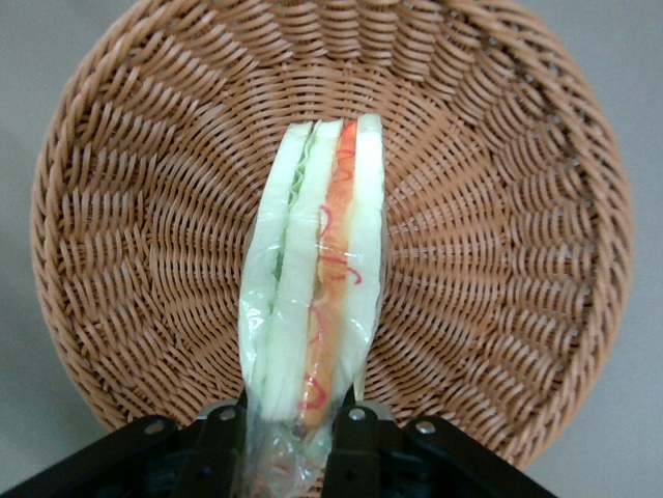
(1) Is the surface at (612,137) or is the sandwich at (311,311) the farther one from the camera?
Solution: the surface at (612,137)
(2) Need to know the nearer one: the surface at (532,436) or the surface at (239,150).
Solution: the surface at (532,436)
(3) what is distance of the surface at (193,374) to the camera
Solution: 25.5 cm
